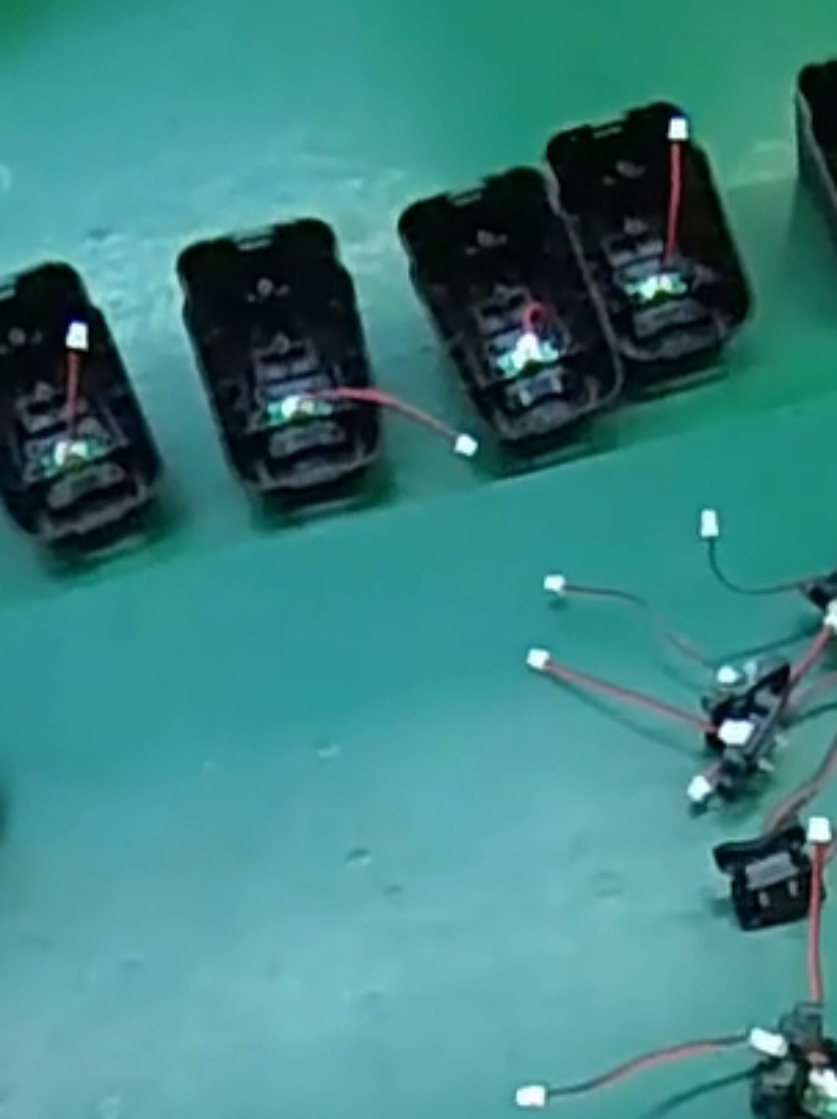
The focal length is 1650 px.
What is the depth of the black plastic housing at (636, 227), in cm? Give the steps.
Edges: (610, 118), (695, 371)
Physical size ≈ 7.5 cm
Apparent size = √((695 − 610)² + (371 − 118)²) = 267 px
Distance = focal length × physical size / apparent size = 1650 × 7.5 / 267 = 46.3 cm
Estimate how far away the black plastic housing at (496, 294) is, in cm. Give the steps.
Edges: (448, 191), (557, 446)
Physical size ≈ 7.6 cm
Apparent size = √((557 − 448)² + (446 − 191)²) = 277 px
Distance = focal length × physical size / apparent size = 1650 × 7.6 / 277 = 45.3 cm
